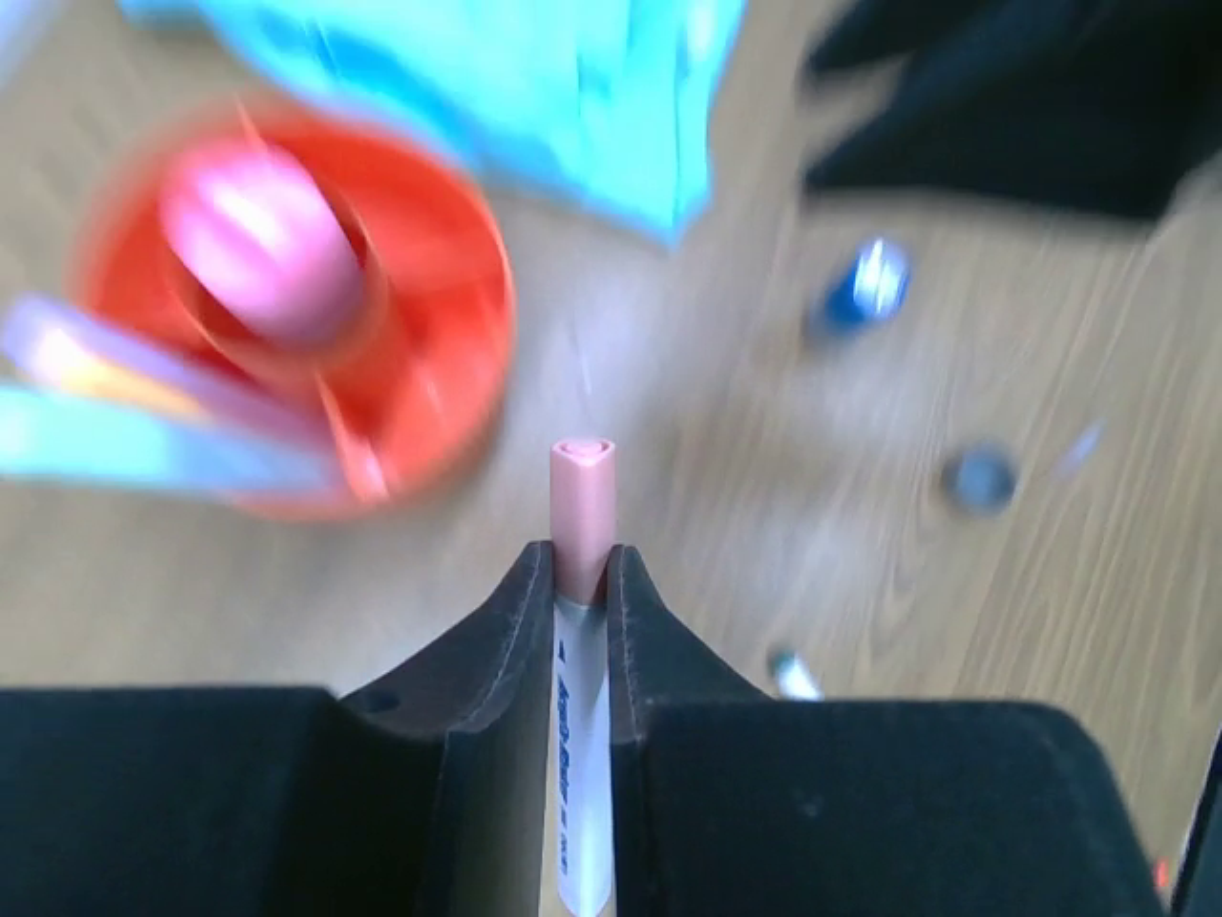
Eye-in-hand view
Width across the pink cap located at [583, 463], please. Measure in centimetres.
1.2 centimetres.
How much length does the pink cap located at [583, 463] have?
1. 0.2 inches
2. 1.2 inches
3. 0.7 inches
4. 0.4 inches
2. 1.2 inches
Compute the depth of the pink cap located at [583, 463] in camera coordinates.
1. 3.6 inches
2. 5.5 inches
2. 5.5 inches
